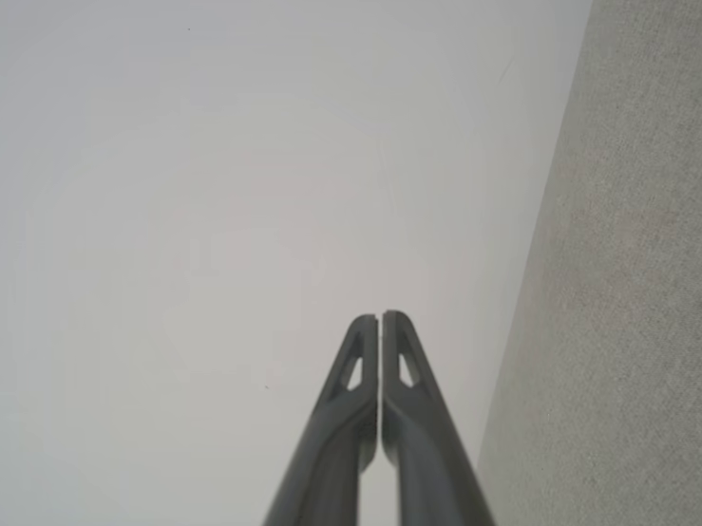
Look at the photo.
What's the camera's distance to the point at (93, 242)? roughly 0.617 metres
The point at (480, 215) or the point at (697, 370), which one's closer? the point at (697, 370)
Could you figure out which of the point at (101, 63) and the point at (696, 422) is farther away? the point at (101, 63)
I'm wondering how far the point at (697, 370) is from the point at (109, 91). roughly 0.583 metres
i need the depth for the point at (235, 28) roughly 0.495 metres
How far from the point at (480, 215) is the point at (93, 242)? roughly 0.502 metres
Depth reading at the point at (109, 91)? roughly 0.525 metres
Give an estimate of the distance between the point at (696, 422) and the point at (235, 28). roughly 0.515 metres
